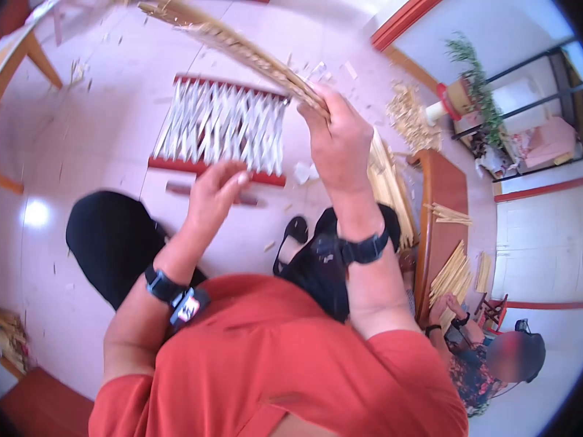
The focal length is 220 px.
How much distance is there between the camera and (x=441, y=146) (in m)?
1.33

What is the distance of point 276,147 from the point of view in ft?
1.69

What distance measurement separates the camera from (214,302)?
0.32 m

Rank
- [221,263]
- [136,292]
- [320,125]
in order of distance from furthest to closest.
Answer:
[221,263] → [136,292] → [320,125]

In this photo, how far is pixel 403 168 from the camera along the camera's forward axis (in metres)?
1.09

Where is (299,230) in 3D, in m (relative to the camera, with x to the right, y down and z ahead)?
(0.029, 0.042, 0.811)

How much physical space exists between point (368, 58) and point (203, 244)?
1.48 metres

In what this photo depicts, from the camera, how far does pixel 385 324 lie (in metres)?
0.26

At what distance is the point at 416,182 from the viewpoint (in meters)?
1.16

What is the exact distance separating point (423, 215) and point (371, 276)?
0.83 meters

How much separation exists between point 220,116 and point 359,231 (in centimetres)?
42.2

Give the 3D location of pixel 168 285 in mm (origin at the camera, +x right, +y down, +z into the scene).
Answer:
(-169, 95, 266)

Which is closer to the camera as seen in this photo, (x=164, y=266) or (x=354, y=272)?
(x=164, y=266)

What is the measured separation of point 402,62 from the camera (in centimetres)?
115.5

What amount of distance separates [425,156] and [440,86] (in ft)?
2.17

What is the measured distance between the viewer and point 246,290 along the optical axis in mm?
357

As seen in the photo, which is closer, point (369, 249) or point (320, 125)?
point (320, 125)

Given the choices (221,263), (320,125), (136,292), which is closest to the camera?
(320,125)

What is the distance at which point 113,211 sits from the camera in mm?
1659

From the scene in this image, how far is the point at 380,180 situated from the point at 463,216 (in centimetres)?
57.2

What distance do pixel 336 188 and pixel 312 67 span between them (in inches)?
38.15

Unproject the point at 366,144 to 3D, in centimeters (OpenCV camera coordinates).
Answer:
(8.0, -7.7, 21.9)
